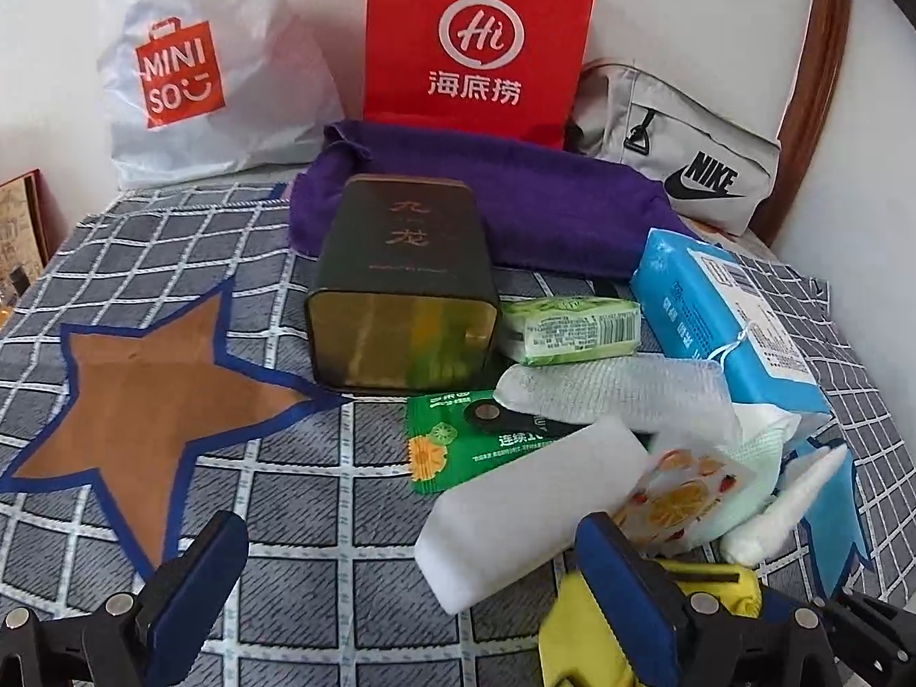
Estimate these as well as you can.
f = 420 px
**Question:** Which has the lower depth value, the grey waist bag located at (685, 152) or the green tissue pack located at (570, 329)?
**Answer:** the green tissue pack

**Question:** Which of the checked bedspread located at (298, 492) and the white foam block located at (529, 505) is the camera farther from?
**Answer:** the checked bedspread

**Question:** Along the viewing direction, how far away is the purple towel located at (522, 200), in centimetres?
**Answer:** 34.5 centimetres

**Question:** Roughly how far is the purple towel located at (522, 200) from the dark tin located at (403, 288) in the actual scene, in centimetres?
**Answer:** 25.9 centimetres

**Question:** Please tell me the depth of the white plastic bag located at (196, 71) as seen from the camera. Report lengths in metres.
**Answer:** 0.231 metres

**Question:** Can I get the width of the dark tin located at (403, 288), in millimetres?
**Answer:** 73 millimetres

